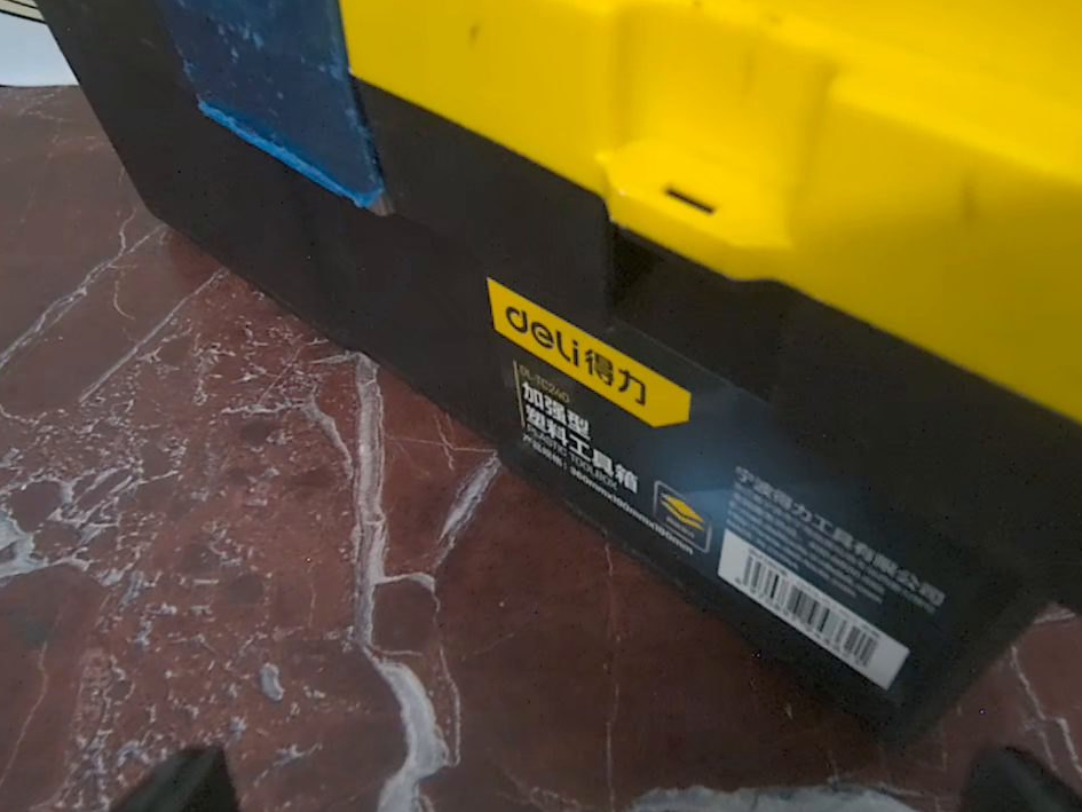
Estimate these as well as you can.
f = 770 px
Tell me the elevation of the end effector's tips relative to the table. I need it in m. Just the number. 0.094
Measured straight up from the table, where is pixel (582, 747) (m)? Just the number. 0.000
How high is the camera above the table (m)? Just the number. 0.197
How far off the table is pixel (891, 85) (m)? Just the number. 0.154
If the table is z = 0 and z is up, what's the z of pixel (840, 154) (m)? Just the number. 0.146
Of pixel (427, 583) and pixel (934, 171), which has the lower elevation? pixel (427, 583)
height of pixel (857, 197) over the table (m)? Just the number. 0.142
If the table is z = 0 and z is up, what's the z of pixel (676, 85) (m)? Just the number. 0.146
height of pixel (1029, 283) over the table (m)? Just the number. 0.140
